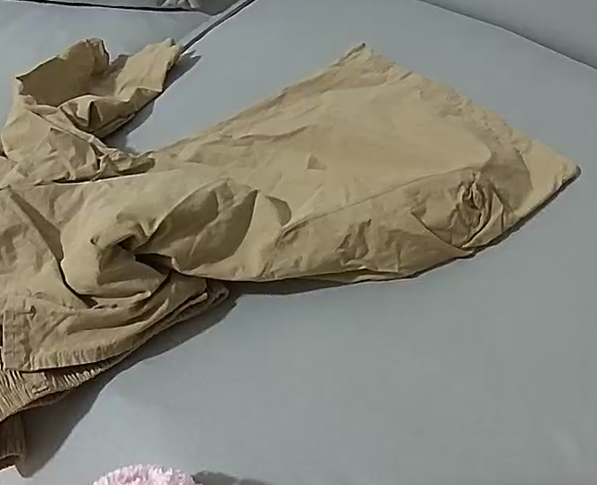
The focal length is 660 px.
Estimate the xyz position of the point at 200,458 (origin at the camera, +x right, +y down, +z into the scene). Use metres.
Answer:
(-0.054, 0.118, 0.356)

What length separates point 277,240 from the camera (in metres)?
0.408

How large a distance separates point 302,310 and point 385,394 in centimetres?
7.5

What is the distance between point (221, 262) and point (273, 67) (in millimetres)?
254

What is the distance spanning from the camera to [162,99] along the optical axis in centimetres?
58.4

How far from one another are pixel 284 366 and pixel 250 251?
0.072 metres

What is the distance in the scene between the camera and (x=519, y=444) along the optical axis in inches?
13.33

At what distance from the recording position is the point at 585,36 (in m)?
0.550

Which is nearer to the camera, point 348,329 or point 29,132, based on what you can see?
point 348,329

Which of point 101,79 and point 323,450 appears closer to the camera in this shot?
point 323,450

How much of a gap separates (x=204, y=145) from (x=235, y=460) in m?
0.261

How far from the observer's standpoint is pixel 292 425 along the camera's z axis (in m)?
0.363

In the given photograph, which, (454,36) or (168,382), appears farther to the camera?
(454,36)

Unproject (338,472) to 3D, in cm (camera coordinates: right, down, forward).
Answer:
(2.2, 12.1, 34.3)

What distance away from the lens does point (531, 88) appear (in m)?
0.524

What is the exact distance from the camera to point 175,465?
355 mm

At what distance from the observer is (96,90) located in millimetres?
604

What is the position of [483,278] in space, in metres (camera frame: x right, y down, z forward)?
(0.115, 0.020, 0.411)

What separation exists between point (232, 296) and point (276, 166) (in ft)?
0.375

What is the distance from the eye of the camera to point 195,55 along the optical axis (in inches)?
24.52

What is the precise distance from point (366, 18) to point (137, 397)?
423mm
